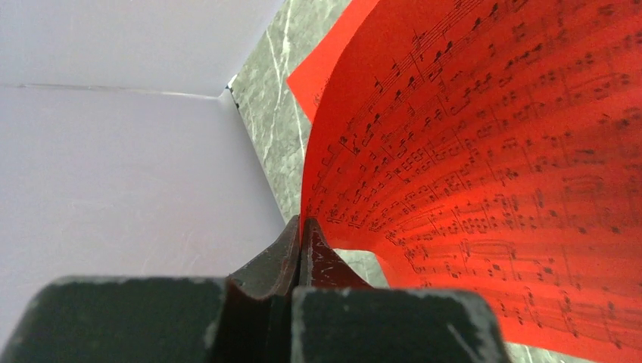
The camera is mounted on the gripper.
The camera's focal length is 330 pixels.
### The spot at pixel (235, 252) and the spot at pixel (283, 117): distance? (in meters) Roughly is fine.
~0.19 m

### Based on this photo, what's the distance between the spot at pixel (509, 203) and the spot at pixel (63, 51)? (in meters) Roughly is fine.
~0.46 m

### I want to know how far the spot at pixel (235, 252) is from the camera. (in meters) Roughly is fine.
~0.44 m

### Next: the spot at pixel (536, 97) or the spot at pixel (63, 51), which is closer to the camera?
the spot at pixel (536, 97)

### Tell me the distance from the viewpoint to the spot at pixel (146, 78). (in meters) Roughly is fine.
~0.44 m

### ok so the spot at pixel (283, 117) and the spot at pixel (509, 203), which one is further away from the camera in this shot
the spot at pixel (283, 117)

### Find the distance between the spot at pixel (243, 96) and the camera. (in meters) Roughly is fine.
~0.48 m

